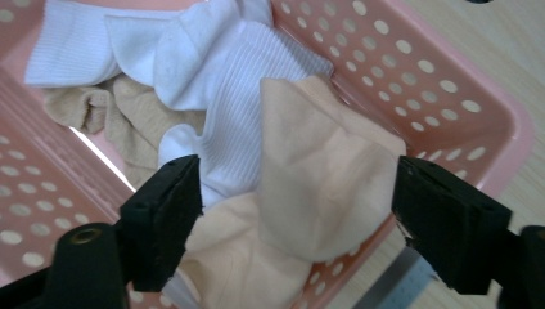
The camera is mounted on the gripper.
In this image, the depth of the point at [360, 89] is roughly 8 in.
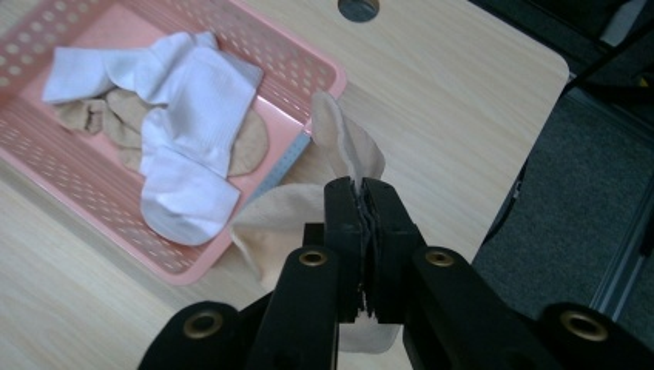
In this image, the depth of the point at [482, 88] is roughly 15 in.
